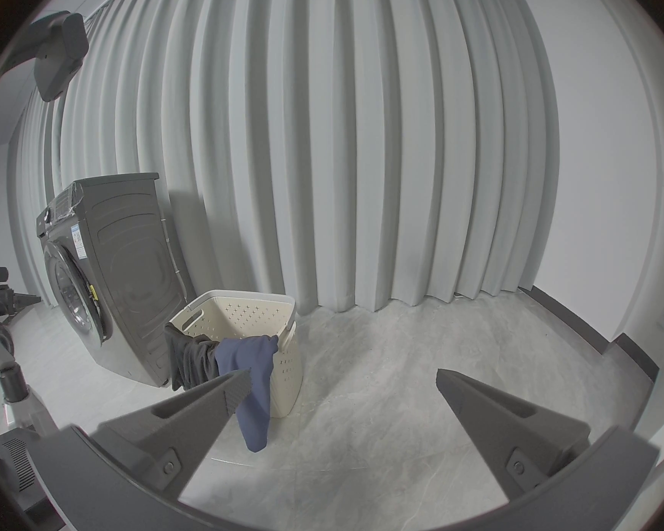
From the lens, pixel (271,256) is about 0.98 m away.
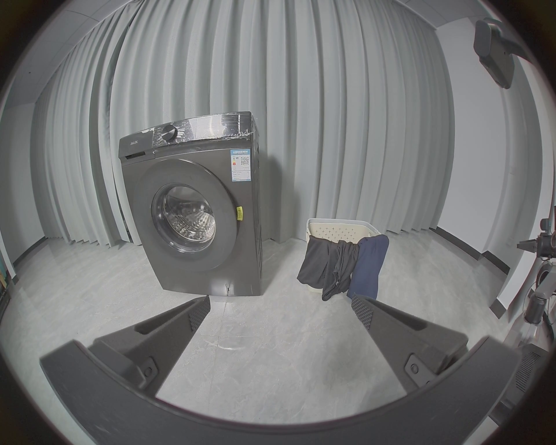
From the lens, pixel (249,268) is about 0.66 m away.
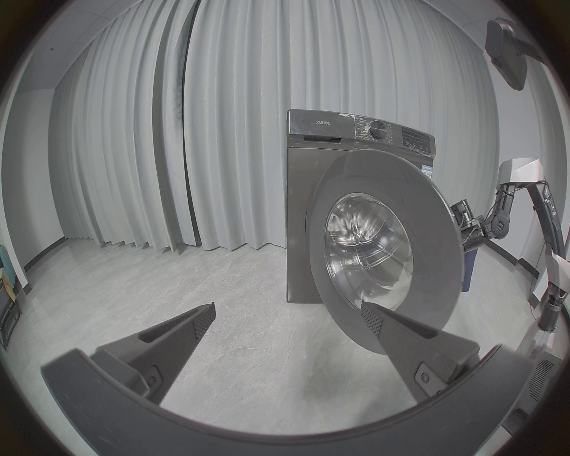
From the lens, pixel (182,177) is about 0.95 m away.
